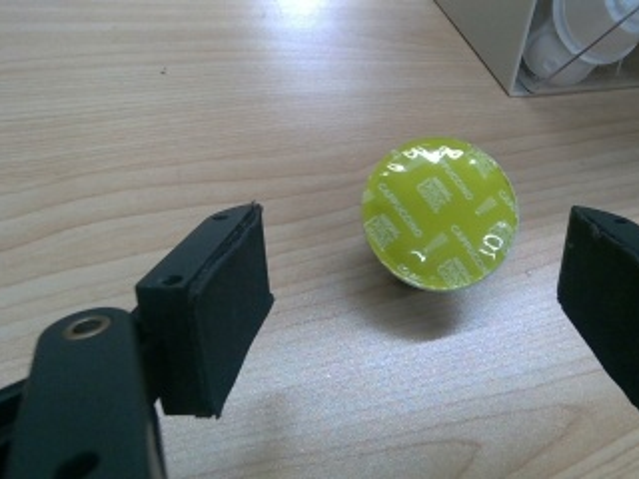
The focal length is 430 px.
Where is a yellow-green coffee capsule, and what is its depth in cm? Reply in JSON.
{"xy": [440, 214], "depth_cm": 14.3}
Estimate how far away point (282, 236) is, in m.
0.17
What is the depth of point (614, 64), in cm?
24.9
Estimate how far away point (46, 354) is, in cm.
6.3
